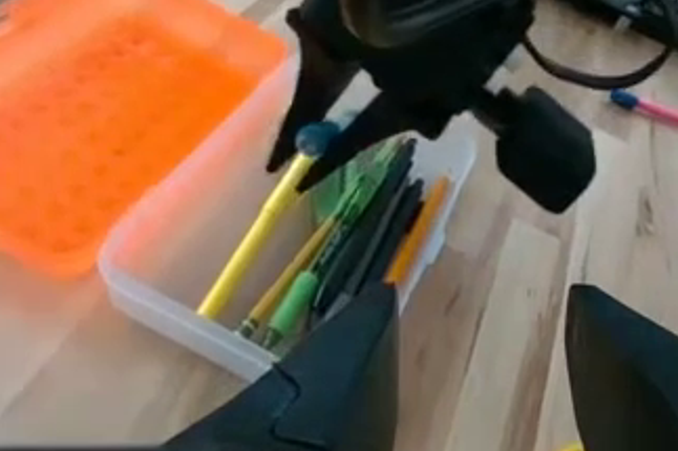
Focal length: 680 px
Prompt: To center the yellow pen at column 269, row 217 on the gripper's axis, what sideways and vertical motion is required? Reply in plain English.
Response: Go 9.7 centimeters to the left and 7.5 centimeters down.

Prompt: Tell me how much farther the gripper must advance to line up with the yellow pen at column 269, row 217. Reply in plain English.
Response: I'd say 24.2 centimeters.

